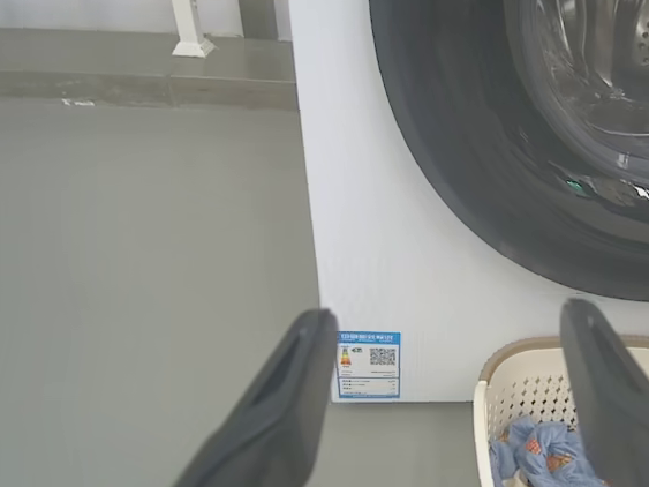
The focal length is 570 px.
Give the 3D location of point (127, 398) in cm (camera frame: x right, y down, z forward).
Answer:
(-20.4, 16.6, 68.1)

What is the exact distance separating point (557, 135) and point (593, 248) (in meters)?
0.10

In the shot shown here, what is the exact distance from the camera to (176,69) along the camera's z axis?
121.9 cm

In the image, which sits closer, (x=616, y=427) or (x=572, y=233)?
(x=616, y=427)

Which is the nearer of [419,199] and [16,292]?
[419,199]

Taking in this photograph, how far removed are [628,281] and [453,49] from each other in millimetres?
243

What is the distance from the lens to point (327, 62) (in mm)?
389

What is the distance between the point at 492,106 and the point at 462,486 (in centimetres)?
37.9

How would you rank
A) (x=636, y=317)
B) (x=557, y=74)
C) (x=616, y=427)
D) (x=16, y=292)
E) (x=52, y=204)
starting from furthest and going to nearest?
(x=52, y=204), (x=16, y=292), (x=636, y=317), (x=557, y=74), (x=616, y=427)

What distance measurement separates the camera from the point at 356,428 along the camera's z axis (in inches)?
24.35

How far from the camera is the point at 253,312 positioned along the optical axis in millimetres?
768

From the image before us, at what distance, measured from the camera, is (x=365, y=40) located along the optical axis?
14.82 inches

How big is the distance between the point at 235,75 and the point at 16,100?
44.9 cm

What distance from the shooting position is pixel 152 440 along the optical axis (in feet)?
2.09

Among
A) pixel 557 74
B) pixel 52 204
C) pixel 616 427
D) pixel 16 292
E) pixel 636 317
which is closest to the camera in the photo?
pixel 616 427

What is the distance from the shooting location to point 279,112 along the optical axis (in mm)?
1225

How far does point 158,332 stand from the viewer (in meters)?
0.75

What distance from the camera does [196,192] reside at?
3.258ft

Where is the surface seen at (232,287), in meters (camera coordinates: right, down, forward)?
(-0.116, 0.059, 0.807)

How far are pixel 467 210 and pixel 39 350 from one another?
1.833ft

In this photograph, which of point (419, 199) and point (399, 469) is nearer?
point (419, 199)

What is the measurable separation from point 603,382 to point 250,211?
2.871 feet

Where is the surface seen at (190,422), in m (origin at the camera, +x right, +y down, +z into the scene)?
(-0.133, 0.186, 0.647)
